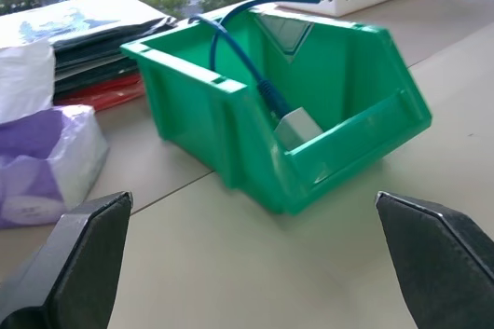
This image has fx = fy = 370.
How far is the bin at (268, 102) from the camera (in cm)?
24.9
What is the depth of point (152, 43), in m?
0.272
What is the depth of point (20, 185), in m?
0.208
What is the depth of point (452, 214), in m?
0.077
